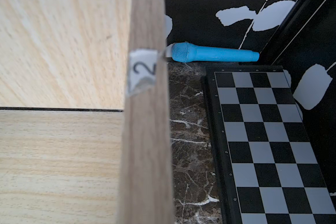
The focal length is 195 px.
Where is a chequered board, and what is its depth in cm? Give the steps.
Location: (271, 153)
Opposite edges: (224, 177), (315, 155)
Span in the image = √((315 - 224)² + (177 - 155)²) = 94 px
Physical span ≈ 18.0 cm
Distance = focal length × physical span / span in the image = 195 × 18.0 / 94 = 37.3 cm
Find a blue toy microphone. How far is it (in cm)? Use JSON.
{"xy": [210, 53], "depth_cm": 49.7}
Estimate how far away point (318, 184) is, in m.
0.34
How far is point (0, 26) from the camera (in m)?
0.09
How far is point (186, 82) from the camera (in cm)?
48.8
